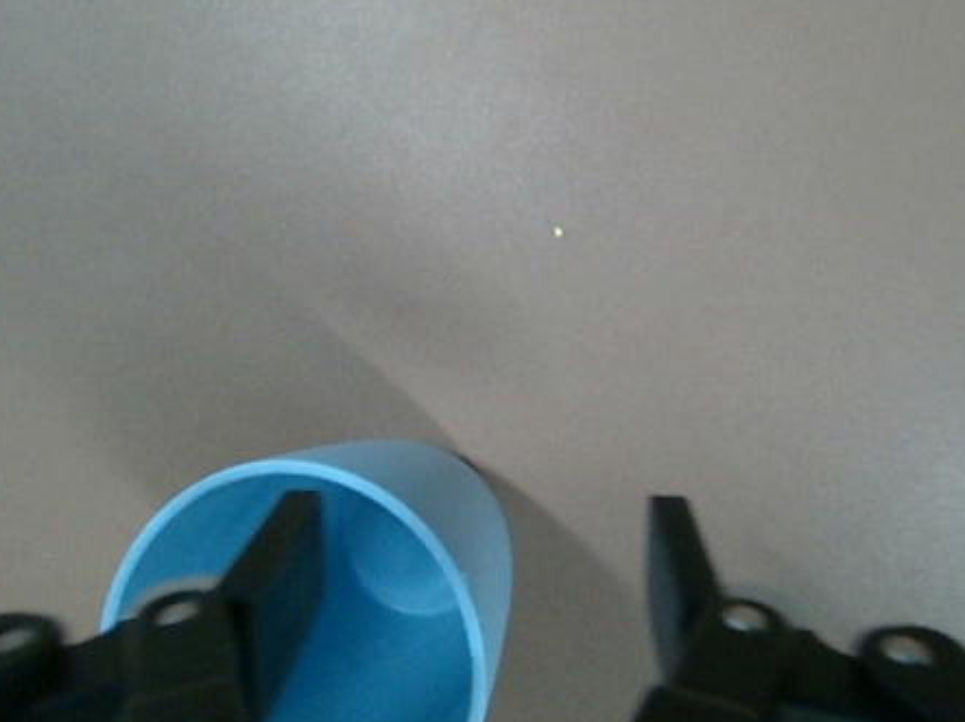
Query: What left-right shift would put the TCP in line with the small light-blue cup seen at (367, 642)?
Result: About 41 mm to the left.
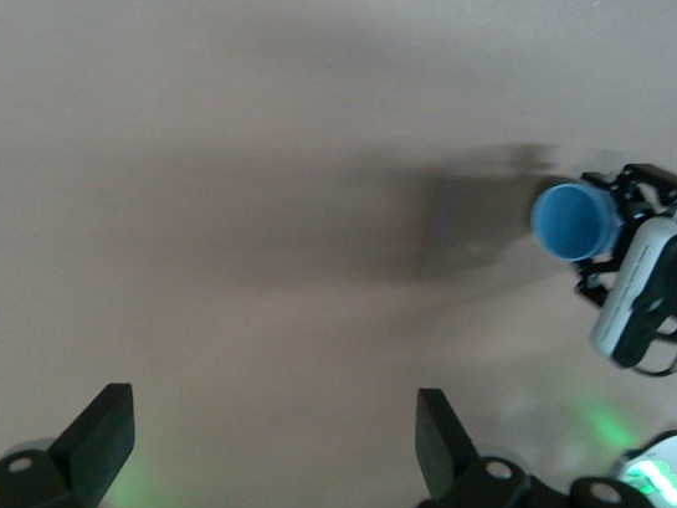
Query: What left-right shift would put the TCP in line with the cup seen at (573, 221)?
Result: About 287 mm to the right.
